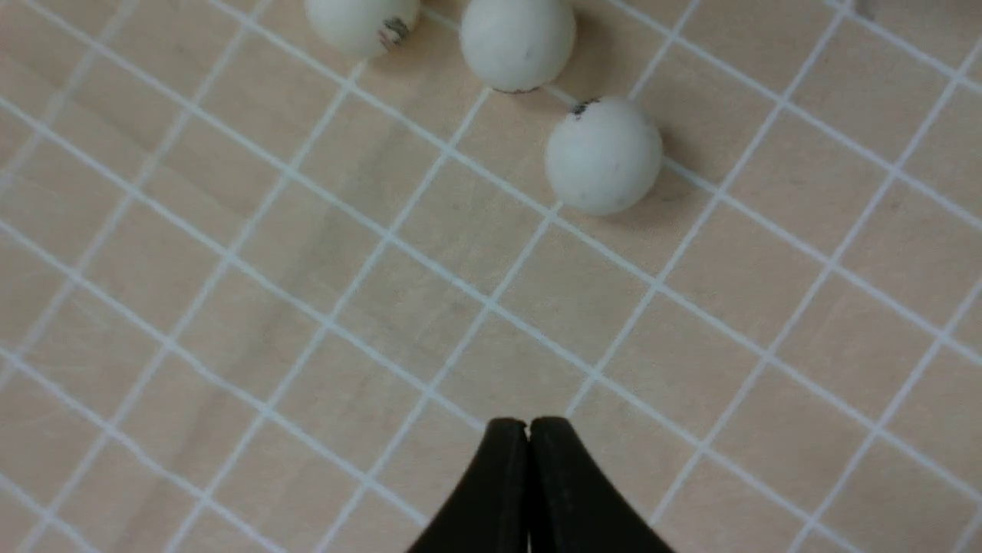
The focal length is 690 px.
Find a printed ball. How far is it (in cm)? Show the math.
Location: (604, 140)
Edge pixels: (561, 199), (645, 115)
Span in pixels = sqrt((645 - 561)^2 + (199 - 115)^2) = 119 px
True span ≈ 3.9 cm
Distance from the camera = focal length * true span / span in pixels = 690 * 3.9 / 119 = 22.6 cm
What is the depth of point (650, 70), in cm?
26.2
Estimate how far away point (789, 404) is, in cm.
25.5
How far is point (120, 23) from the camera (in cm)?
27.9
